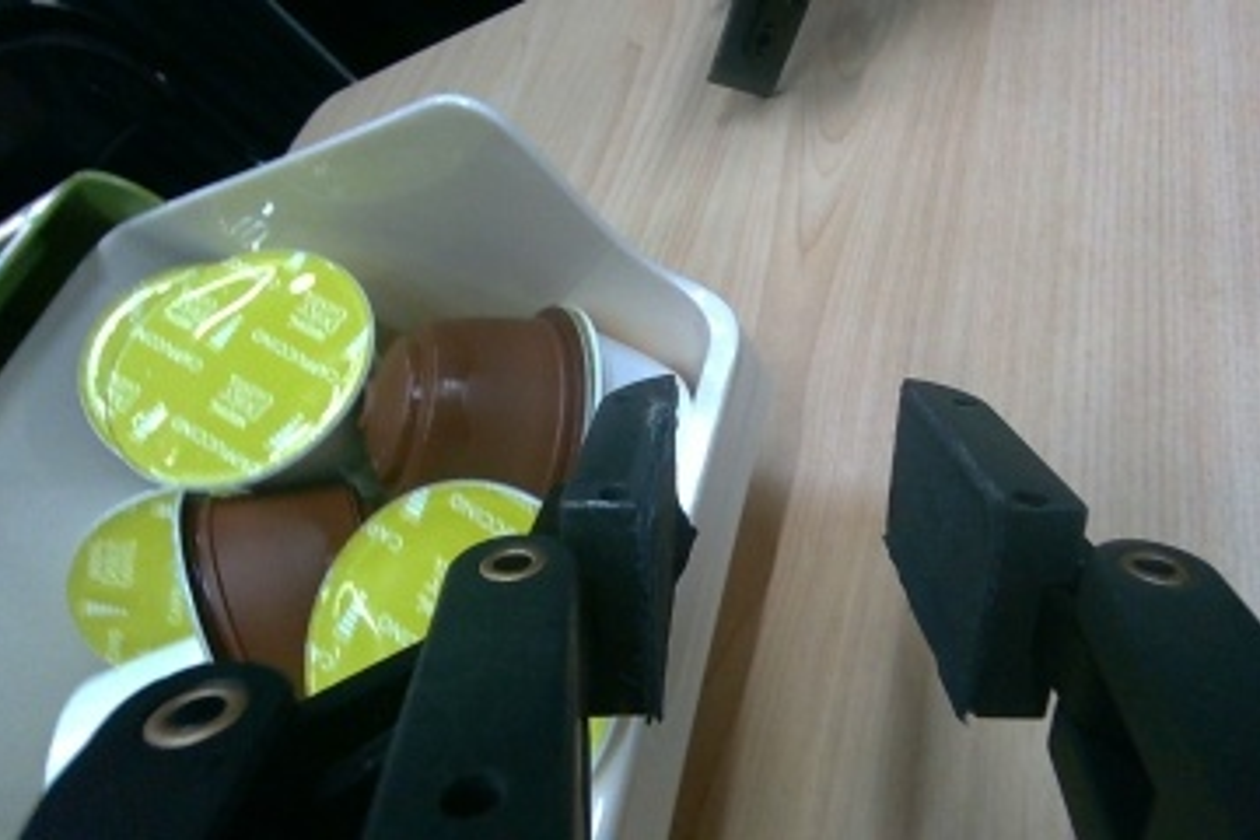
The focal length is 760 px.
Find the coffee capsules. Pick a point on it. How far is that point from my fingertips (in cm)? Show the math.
Where the fingertips would meet: pixel (782, 471), depth ≈ 11.4 cm
Coffee capsules: pixel (232, 365), depth ≈ 14.9 cm
Ahead = object depth - fingertip depth = 14.9 - 11.4 = 3.5 cm
Right of the fingertips ≈ -10.5 cm
Down from the fingertips ≈ -1.8 cm
Straight-line distance = sqrt(ahead^2 + right^2 + down^2) = sqrt(3.5^2 + (-10.5)^2 + (-1.8)^2) = 11.2 cm
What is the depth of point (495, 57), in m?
0.445
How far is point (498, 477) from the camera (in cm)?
14.1
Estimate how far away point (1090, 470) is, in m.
0.157
